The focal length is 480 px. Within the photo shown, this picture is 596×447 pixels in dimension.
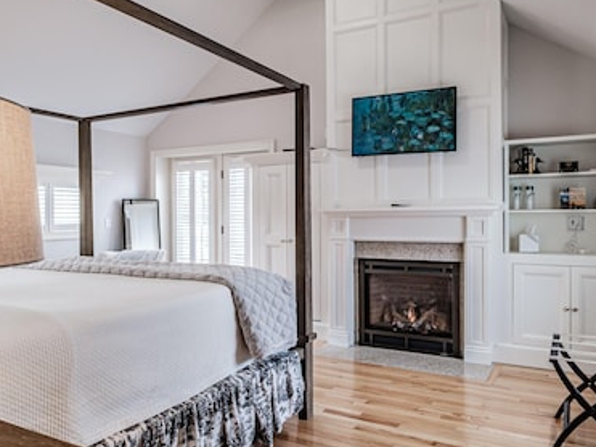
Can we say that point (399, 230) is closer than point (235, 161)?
Yes

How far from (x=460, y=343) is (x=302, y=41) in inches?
141

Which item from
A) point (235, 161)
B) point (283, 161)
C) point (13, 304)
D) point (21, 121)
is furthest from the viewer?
point (235, 161)

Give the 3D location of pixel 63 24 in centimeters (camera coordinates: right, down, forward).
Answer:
(-213, -183, 463)

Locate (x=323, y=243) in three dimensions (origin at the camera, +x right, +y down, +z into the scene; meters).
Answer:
(0.26, 0.19, 4.58)

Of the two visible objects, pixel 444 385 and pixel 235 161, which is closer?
pixel 444 385

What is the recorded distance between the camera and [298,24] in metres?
5.32

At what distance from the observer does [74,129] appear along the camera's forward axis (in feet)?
18.9

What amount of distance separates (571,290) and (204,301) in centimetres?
280

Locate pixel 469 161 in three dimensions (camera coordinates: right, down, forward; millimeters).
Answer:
(1433, -514, 3816)

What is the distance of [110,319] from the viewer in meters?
1.82

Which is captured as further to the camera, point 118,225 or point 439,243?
point 118,225

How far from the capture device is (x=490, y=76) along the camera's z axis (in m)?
3.71

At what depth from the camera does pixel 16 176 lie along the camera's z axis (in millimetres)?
876

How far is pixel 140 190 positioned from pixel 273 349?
15.4 ft

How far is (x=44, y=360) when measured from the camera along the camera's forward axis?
62.3 inches

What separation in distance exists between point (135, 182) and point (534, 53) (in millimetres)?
5014

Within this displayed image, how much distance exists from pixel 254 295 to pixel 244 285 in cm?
7

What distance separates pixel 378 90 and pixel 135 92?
3113 mm

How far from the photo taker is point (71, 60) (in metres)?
5.02

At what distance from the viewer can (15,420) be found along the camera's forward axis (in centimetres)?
149

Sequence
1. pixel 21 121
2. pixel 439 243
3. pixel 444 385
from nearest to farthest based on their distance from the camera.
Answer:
pixel 21 121 < pixel 444 385 < pixel 439 243

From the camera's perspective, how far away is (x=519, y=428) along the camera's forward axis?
2609mm
